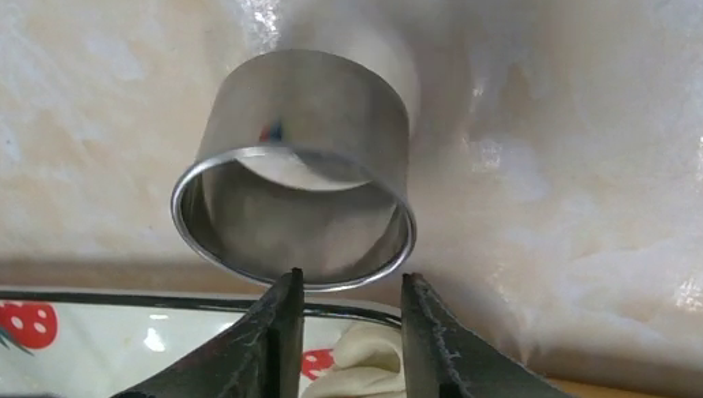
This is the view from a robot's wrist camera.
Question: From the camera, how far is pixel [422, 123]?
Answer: About 16.6 centimetres

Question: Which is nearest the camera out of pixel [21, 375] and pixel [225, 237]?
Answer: Pixel [225, 237]

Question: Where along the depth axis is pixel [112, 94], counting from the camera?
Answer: About 20.3 centimetres

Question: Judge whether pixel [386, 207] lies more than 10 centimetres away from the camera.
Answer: Yes

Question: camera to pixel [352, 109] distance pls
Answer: About 13.7 centimetres

